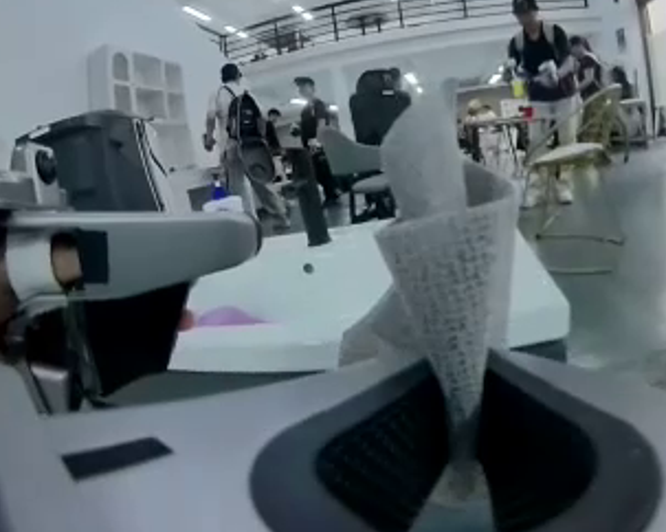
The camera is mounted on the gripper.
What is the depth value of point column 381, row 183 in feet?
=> Somewhere near 5.9 feet.
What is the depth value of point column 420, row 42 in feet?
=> Somewhere near 16.2 feet.
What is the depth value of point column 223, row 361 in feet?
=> Somewhere near 1.1 feet.
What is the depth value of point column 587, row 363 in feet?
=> Somewhere near 2.2 feet.
